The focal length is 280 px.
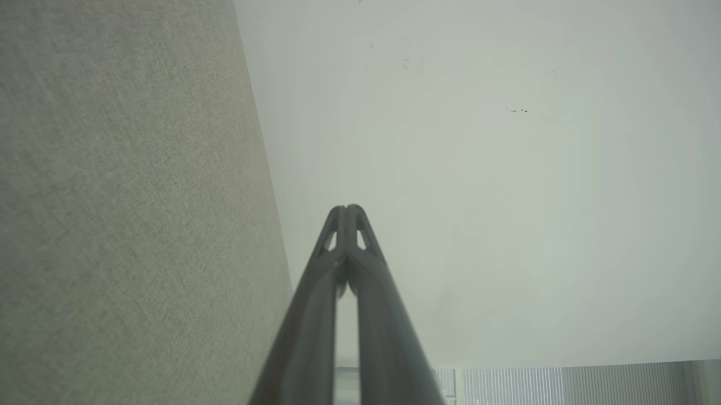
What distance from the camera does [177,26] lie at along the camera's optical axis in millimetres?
206

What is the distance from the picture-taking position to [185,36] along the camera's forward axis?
217 mm

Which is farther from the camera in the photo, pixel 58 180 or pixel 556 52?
pixel 556 52

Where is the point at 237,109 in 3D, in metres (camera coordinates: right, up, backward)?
(-0.138, 0.096, -0.313)

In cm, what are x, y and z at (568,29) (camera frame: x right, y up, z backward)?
(41.4, 32.4, -52.0)

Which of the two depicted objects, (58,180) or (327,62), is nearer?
(58,180)

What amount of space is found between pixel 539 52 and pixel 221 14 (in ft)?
1.914

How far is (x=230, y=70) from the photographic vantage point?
0.971ft

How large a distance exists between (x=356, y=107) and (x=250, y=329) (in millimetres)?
458

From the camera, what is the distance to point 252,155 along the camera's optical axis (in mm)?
354

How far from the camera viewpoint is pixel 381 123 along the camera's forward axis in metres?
0.616

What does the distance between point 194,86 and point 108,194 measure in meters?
0.121

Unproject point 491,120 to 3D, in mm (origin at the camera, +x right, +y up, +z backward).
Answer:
(302, 167, -620)

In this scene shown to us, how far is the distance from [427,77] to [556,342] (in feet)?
3.464

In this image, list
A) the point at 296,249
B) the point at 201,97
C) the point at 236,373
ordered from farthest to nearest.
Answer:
the point at 296,249 > the point at 236,373 > the point at 201,97

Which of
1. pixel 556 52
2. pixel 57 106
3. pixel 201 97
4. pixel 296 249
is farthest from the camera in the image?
pixel 296 249

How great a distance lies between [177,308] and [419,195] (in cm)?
60.7

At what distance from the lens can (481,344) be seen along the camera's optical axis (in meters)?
1.013

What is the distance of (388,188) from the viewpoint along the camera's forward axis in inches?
28.04

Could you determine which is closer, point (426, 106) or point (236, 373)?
point (236, 373)

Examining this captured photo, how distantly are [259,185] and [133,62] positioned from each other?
0.743 feet

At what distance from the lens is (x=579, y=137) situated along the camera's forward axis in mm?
649

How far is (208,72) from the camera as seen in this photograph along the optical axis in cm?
25.2
